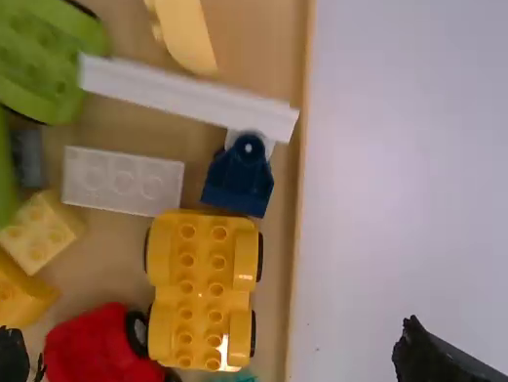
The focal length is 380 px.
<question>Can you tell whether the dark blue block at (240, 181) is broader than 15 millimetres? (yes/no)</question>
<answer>Yes</answer>
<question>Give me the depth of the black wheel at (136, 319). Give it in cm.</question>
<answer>22.8 centimetres</answer>
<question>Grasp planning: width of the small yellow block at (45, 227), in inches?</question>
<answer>1.8 inches</answer>
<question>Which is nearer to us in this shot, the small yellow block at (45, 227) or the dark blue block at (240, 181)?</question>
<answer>The dark blue block</answer>
